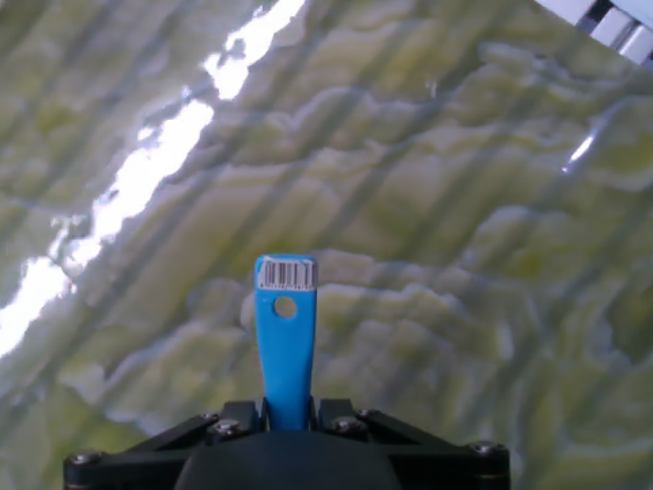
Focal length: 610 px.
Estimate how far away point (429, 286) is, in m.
0.334
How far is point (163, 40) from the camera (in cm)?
37.7
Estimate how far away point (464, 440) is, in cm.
32.2
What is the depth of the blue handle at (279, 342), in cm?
15.2
